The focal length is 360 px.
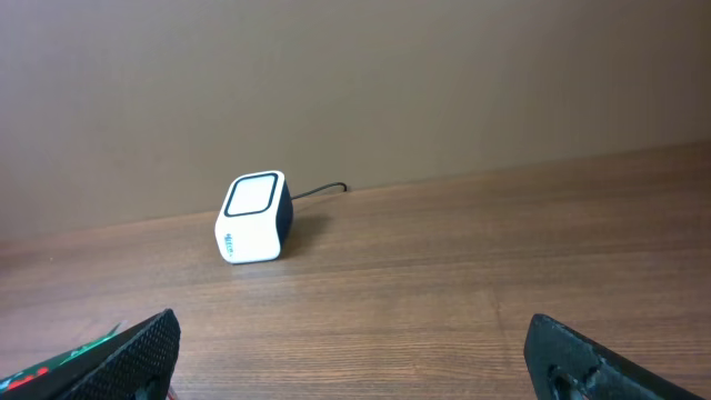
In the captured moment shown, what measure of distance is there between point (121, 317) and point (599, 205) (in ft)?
2.033

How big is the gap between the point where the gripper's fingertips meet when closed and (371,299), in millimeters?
299

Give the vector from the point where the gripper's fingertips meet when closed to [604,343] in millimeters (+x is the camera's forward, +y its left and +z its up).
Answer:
(185, -199, -79)

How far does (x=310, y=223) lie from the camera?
57.1cm

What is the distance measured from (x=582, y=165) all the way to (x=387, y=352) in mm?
447

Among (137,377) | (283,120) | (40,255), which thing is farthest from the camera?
(40,255)

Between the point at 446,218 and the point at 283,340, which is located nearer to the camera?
the point at 283,340

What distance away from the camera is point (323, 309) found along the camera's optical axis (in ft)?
1.269

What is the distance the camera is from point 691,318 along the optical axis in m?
0.285

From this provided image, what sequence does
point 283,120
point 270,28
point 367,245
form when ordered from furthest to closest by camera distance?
point 283,120, point 270,28, point 367,245

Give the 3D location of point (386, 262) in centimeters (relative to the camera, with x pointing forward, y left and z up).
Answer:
(43.9, -4.1, -7.8)

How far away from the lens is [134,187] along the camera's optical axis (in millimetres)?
702

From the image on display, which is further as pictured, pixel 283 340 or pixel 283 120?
pixel 283 120

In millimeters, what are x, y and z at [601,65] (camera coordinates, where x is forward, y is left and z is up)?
(514, -359, 193)

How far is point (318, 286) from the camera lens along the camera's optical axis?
0.426 meters

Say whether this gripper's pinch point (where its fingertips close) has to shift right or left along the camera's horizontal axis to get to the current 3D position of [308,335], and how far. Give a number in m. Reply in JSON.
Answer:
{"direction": "left", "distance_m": 0.043}

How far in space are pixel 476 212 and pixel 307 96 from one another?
318 mm

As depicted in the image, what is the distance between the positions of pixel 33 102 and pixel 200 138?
0.310m

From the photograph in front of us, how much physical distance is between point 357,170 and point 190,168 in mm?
312

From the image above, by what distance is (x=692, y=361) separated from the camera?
254 mm

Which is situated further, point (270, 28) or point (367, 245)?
point (270, 28)

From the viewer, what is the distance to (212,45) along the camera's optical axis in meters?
0.563

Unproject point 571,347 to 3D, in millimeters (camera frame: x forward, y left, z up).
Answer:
(75, -46, -31)

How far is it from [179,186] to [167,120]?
5.06 inches

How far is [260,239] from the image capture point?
1.584 feet

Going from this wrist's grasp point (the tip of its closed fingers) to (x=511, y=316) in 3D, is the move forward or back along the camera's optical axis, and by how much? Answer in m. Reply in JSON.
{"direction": "forward", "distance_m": 0.230}

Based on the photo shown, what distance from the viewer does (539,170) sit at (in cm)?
56.8
